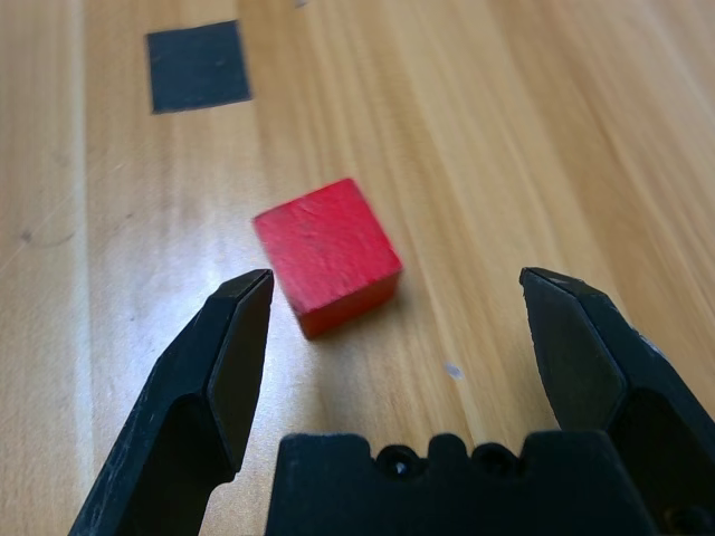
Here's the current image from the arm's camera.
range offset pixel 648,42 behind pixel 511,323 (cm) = 6
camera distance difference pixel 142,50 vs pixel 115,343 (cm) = 5
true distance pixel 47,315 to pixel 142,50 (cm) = 14
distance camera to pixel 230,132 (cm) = 21
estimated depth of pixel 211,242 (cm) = 19
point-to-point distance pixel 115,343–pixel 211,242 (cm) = 5
